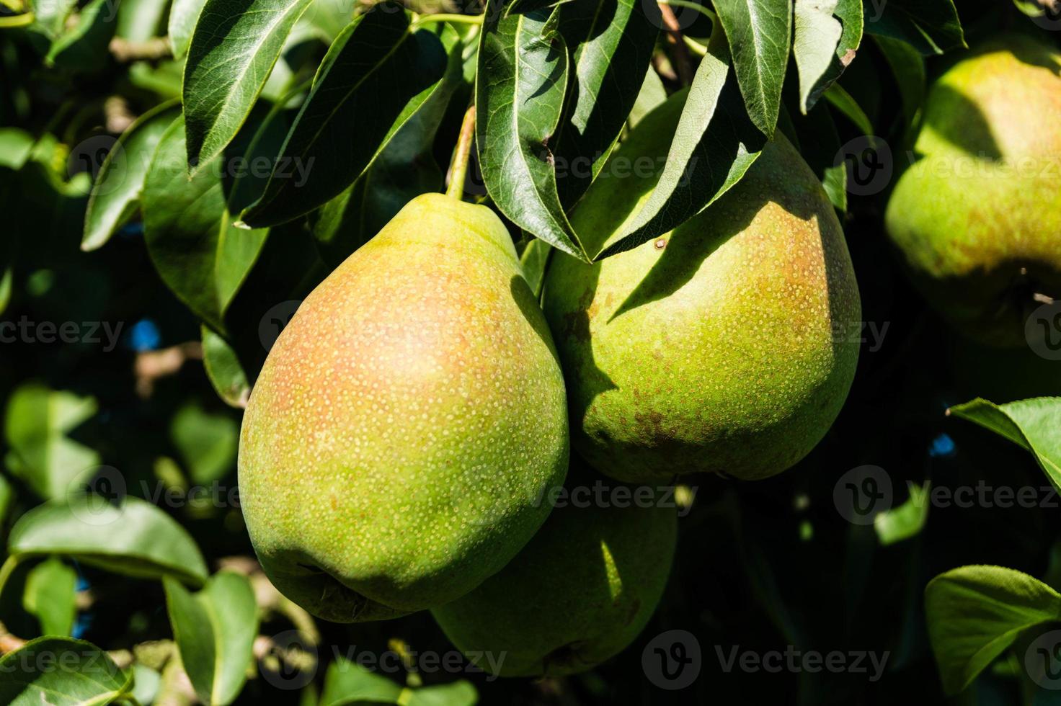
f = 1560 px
Would you mind estimating how wide the pear stem near (x=462, y=155) is in mm? A rough figure will do.
4 mm
How wide does the hand have to open to take the green pear near (x=404, y=423)?
[A] 66 mm [B] 120 mm [C] 219 mm [D] 36 mm
[A]
Tell me: the green pear near (x=404, y=423) or the pear stem near (x=462, y=155), which is nearer the camera?
[A] the green pear [B] the pear stem
[A]
What distance separates the pear stem near (x=462, y=155) from the green pear near (x=404, y=423)?
[A] 84 mm [B] 35 mm [C] 131 mm [D] 54 mm
[A]
